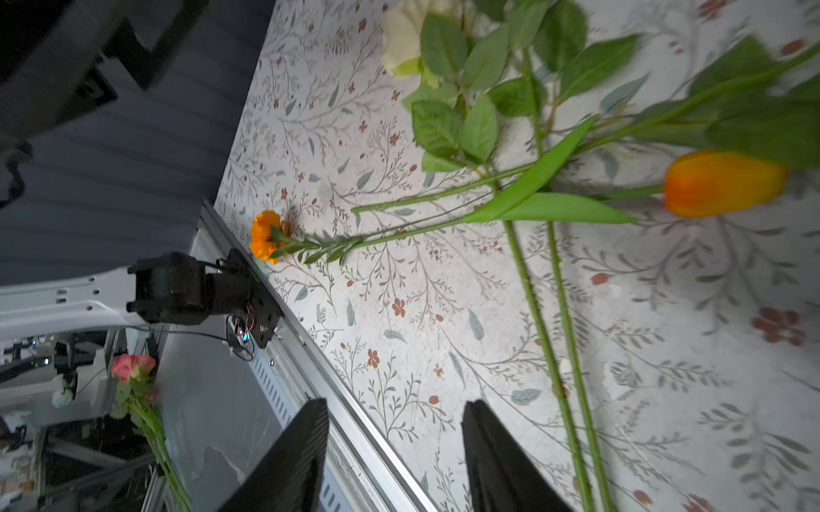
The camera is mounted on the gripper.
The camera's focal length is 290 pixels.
Input: Which direction should the orange bud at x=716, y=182 be pushed, away from the camera or toward the camera, so it ends up the same distance from the lens as the orange marigold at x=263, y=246?
Output: away from the camera
Input: Does a leftward nudge carry the orange bud toward the centre or away from the centre of the image?
Output: toward the centre
Input: If a zoomed-in crop is centered on the orange bud and I want it on the orange marigold instead, which way do I slide the crop, left or right?
Output: left
Input: For a time-of-flight sensor at the lens, would the orange marigold or the orange bud return its echo later? Answer the orange marigold or the orange bud.
Output: the orange marigold
